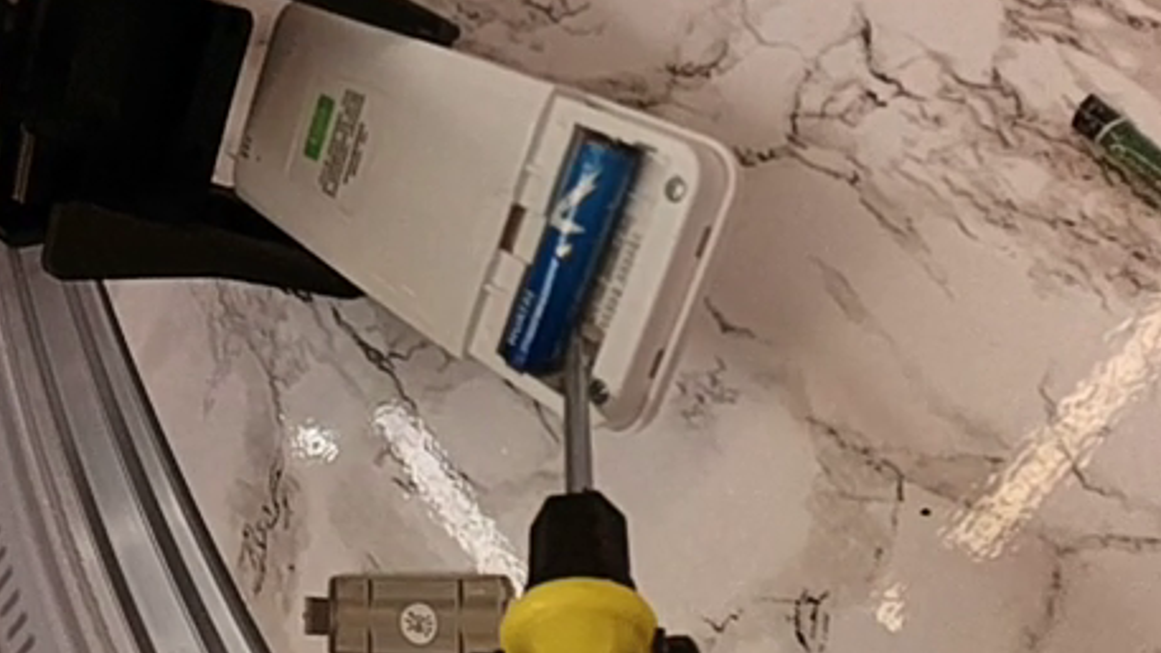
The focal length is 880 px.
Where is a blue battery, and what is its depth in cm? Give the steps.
Location: (598, 176)
Opposite edges: (527, 371), (610, 142)
Size in pixels = √((610 - 527)² + (371 - 142)²) = 244 px
True size ≈ 4.3 cm
Depth = focal length × true size / size in pixels = 880 × 4.3 / 244 = 15.5 cm
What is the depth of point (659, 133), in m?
0.147
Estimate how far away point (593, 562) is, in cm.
10.0
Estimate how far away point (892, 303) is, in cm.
19.8
